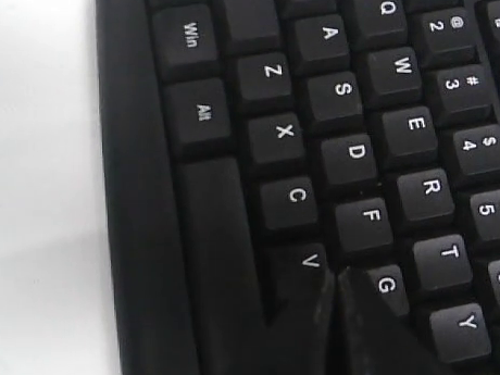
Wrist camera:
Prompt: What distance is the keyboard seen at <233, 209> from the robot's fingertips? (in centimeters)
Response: 4.7

